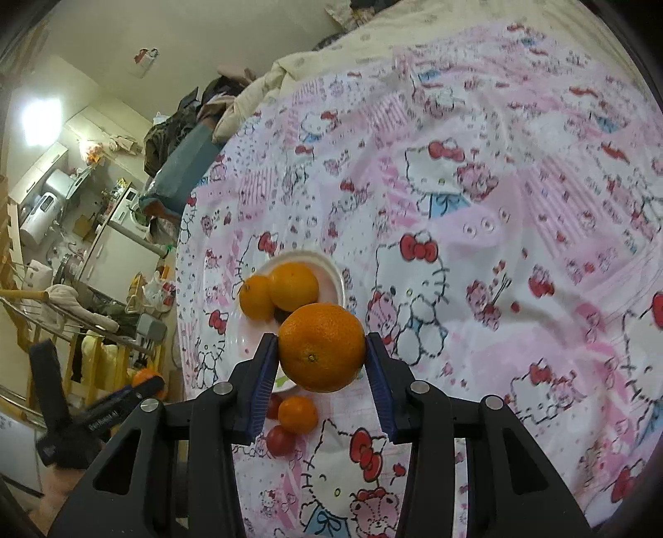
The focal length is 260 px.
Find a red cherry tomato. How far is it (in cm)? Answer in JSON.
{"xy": [279, 440], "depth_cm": 23.8}
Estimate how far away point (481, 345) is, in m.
0.19
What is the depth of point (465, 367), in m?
0.19
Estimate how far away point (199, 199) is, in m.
0.54
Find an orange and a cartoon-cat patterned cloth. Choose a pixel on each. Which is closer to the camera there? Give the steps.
Orange: pixel (321, 339), depth ≈ 10.7 cm
Cartoon-cat patterned cloth: pixel (477, 180), depth ≈ 24.0 cm
Compare the depths: 10.7 < 24.0
Answer: orange
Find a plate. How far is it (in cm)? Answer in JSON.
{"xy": [245, 333], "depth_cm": 36.0}
